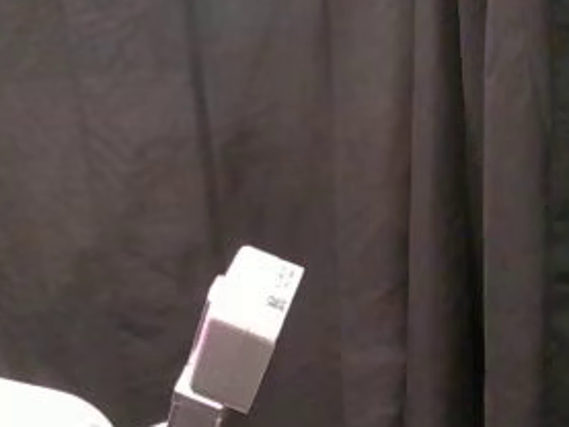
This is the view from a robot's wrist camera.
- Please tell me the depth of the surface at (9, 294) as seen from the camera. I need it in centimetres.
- Approx. 123.9 cm
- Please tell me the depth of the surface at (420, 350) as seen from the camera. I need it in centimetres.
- Approx. 100.0 cm
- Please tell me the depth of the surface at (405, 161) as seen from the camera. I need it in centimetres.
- Approx. 106.3 cm
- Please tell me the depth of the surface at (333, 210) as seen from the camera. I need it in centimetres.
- Approx. 114.9 cm
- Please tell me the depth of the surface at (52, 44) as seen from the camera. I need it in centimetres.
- Approx. 117.9 cm
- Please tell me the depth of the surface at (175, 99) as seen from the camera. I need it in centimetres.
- Approx. 117.4 cm
